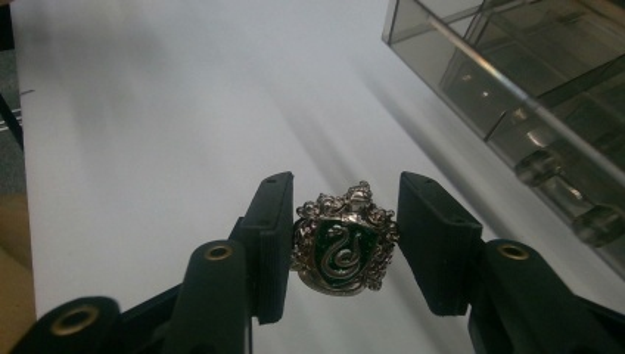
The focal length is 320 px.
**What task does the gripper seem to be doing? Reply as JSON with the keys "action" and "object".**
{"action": "grasping or holding", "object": "small silver and green crest with a snake on it"}

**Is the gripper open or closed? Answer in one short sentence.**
The gripper is partly open, with its two fingers apart.

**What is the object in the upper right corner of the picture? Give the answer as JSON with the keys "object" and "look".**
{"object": "box or container", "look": "clear, see-through plastic"}

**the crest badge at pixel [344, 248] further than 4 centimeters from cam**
yes

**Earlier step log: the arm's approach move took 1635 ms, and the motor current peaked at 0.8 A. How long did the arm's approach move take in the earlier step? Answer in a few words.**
1635 ms

